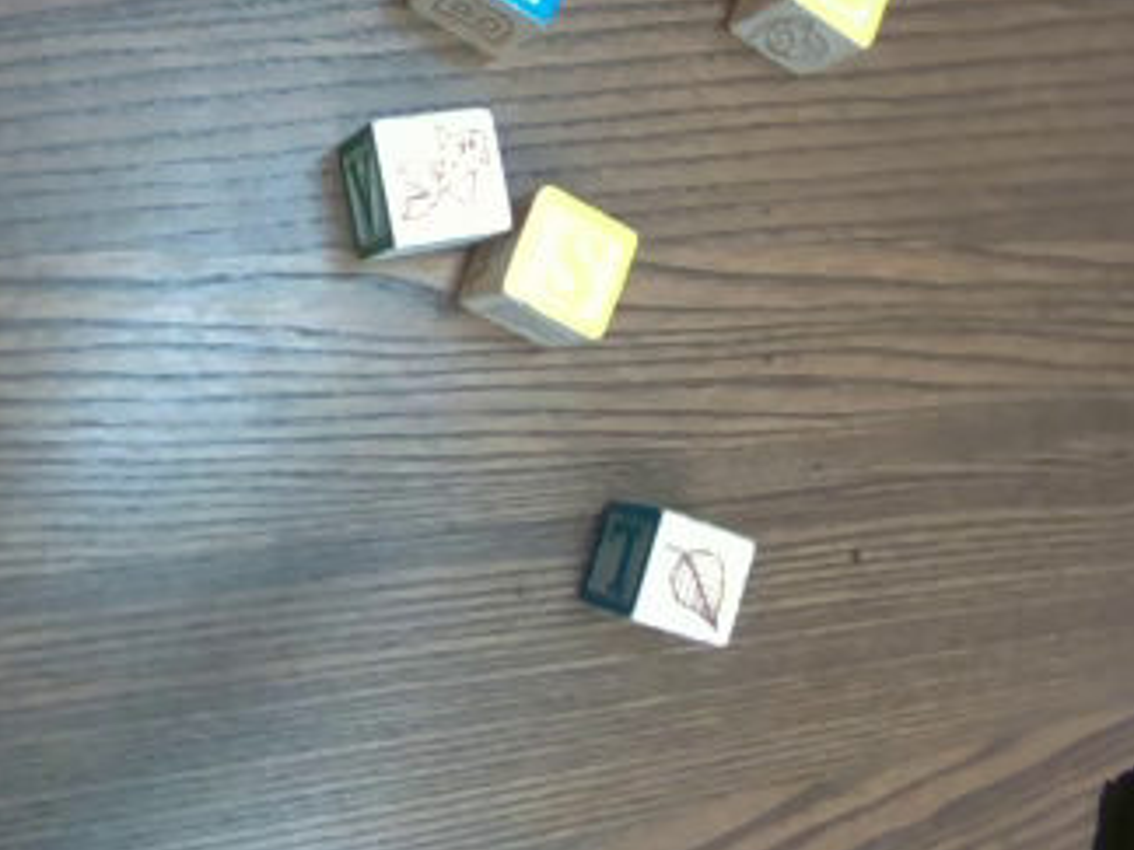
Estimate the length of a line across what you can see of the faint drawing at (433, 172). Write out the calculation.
Real size ≈ 2.1 cm
Edges: (401, 177), (487, 164)
Size in pixels = √((487 − 401)² + (177 − 164)²) = 87 px
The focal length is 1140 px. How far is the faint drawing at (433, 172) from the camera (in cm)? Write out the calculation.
Depth = focal length × real size / size in pixels = 1140 × 2.1 / 87 = 27.5 cm
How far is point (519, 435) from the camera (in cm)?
30.9
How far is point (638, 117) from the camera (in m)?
0.322
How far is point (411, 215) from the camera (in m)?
0.265
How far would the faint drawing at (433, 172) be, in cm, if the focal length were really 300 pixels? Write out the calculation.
Depth = focal length × real size / size in pixels = 300 × 2.1 / 87 = 7.2 cm
